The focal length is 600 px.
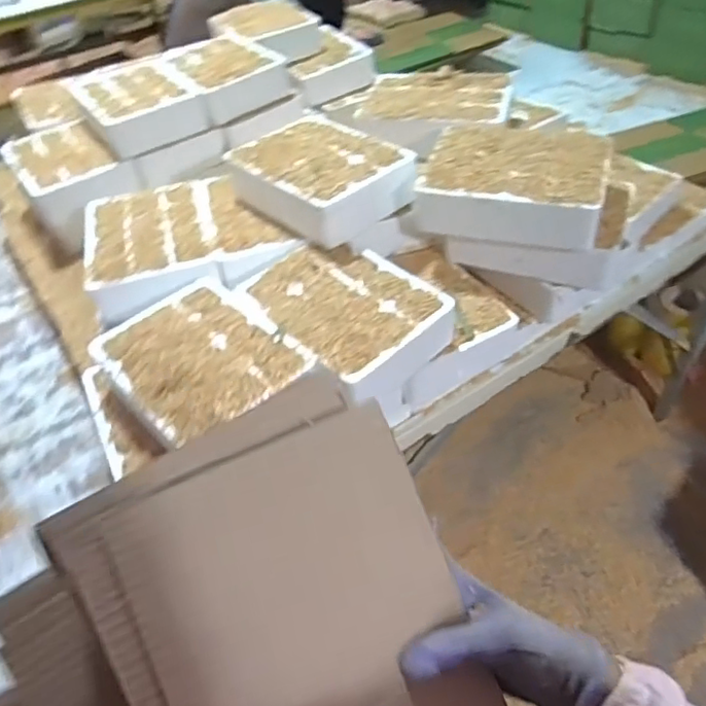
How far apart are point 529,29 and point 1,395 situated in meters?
1.795

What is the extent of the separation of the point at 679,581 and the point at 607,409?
21.07 inches

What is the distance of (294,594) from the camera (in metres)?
0.342

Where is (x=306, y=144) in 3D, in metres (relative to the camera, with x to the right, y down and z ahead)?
(-0.072, -0.319, 0.918)

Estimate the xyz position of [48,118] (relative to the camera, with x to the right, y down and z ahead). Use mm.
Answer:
(-629, -484, 1241)

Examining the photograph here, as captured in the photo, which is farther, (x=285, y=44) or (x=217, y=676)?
(x=285, y=44)

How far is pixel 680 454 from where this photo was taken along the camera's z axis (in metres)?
1.701

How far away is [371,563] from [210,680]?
0.359 feet

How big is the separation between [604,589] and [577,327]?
78.4 cm

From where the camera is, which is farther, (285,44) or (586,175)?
(285,44)

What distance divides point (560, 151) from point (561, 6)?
1.214 m

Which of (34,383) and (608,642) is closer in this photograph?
(34,383)

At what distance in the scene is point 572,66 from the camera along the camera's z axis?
5.497ft

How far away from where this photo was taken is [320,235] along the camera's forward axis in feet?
2.722

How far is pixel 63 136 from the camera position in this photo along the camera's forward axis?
1.192m

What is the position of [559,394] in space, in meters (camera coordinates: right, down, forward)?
(0.626, 0.127, 1.821)

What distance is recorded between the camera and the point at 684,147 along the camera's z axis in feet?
4.228

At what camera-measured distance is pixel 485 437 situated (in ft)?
5.562

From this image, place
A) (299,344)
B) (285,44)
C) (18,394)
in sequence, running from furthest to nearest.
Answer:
(285,44)
(18,394)
(299,344)

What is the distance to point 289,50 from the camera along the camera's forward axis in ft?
4.226

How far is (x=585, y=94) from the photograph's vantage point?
1593 mm

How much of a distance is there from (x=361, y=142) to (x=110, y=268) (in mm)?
413

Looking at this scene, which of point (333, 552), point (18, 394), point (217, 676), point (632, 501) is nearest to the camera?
point (217, 676)
